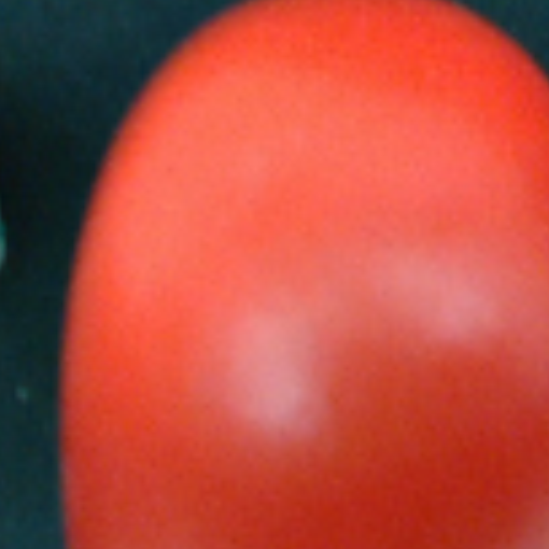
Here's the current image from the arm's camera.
Of the point at column 29, row 83 and the point at column 481, row 110, which has the smaller depth? Reply in plain English.
Answer: Between the point at column 481, row 110 and the point at column 29, row 83, the nearer to the camera turns out to be the point at column 481, row 110.
the point at column 18, row 427 further than 10 cm from cam
Answer: No.
Looking at this photo, what's the depth of the point at column 368, row 174? (Unit: centimeters) Reply in plain English.
Answer: By my estimate, the point at column 368, row 174 is 3.6 cm from the camera.
Could you estimate how far the point at column 115, row 540 is from the camera? (Unit: centimeters) Reply in plain English.
Answer: Relative to the camera, the point at column 115, row 540 sits at a depth of 4.3 cm.
What's the distance to the point at column 223, row 51 from the camera position? (Unit: centimeters) Reply in plain English.
Answer: The point at column 223, row 51 sits 4.2 cm from the camera.
What's the z-distance of the point at column 174, row 94 from the camera? (Unit: centimeters) Reply in plain English.
Answer: The distance between the lens and the point at column 174, row 94 is 4.2 cm.
distance the point at column 223, row 51 and the point at column 368, row 174
(Unit: centimeters) Reply in plain English.
Answer: The point at column 223, row 51 and the point at column 368, row 174 are 1.2 cm apart.
